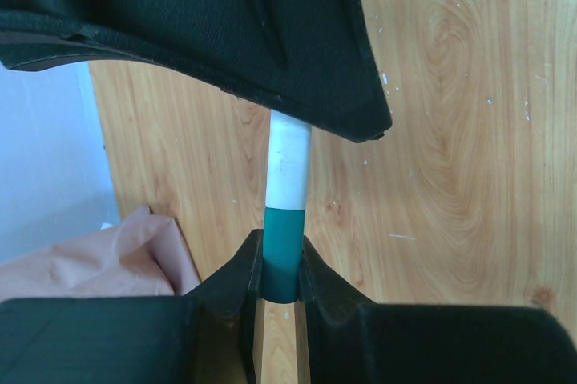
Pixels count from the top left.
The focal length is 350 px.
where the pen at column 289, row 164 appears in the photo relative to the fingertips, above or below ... Above.
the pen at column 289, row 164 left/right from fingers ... Right by 0.3 cm.
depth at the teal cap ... 10.8 cm.
